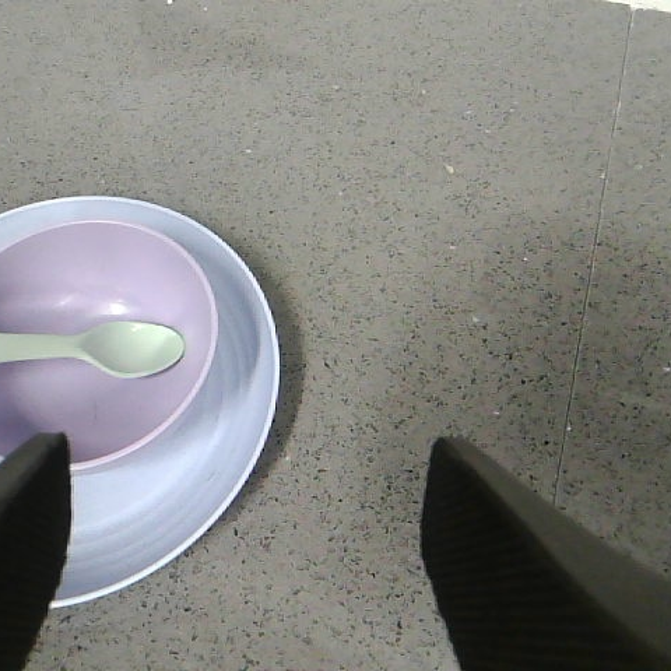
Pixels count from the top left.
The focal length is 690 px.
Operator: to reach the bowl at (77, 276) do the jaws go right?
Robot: nope
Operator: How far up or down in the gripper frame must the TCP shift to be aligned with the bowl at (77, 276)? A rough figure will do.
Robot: 47mm down
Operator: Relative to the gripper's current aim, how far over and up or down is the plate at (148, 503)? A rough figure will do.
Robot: 48mm to the left, then 135mm down
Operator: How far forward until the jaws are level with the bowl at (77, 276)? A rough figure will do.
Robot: 266mm
